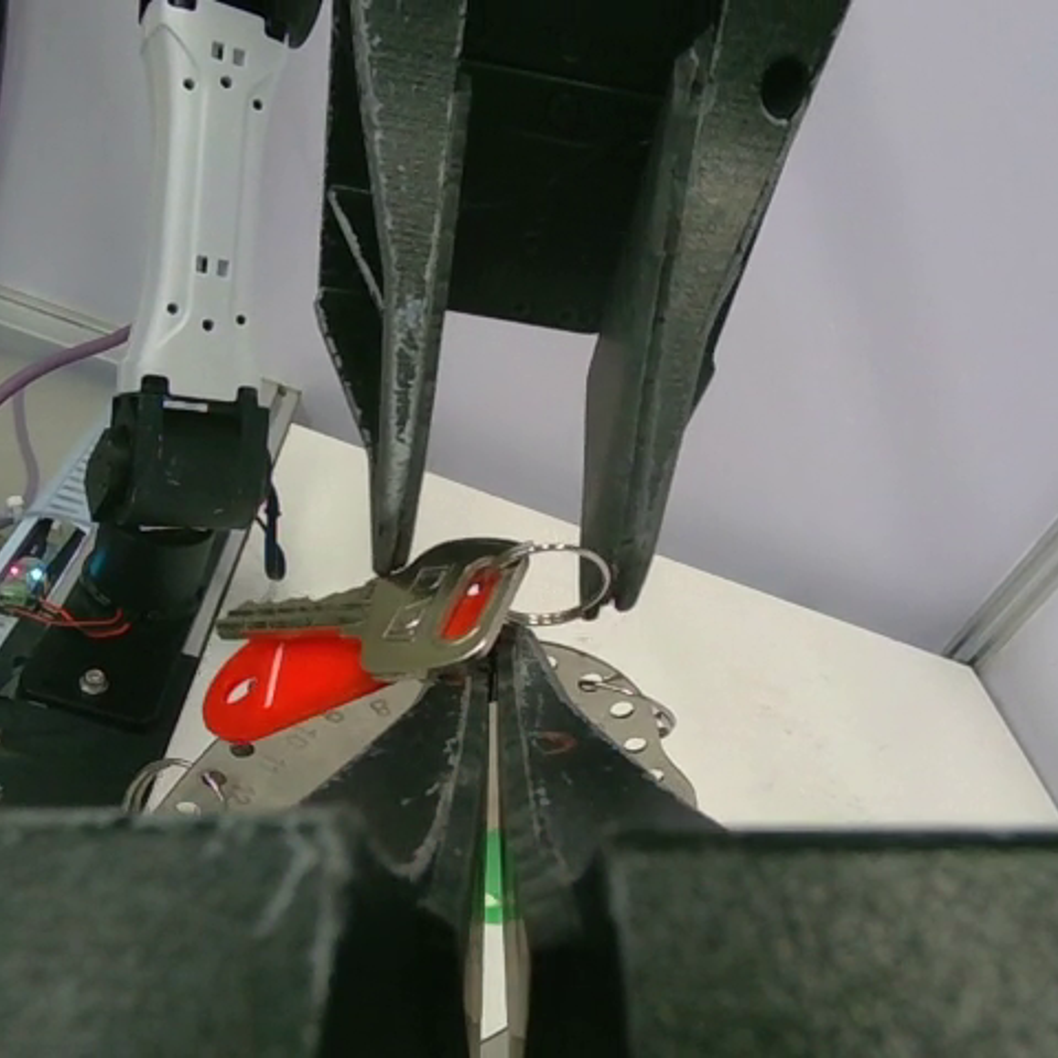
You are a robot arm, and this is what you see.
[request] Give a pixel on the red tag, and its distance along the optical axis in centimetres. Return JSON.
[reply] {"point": [278, 677], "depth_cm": 14.0}
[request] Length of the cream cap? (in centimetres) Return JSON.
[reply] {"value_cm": null}
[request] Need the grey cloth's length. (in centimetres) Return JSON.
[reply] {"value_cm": null}
